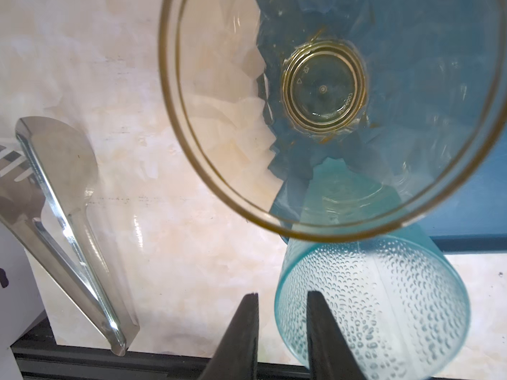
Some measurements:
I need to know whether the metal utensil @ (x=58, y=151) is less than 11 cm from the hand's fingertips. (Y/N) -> N
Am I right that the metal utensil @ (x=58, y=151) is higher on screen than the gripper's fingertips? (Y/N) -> Y
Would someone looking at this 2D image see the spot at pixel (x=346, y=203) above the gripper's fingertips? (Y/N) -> Y
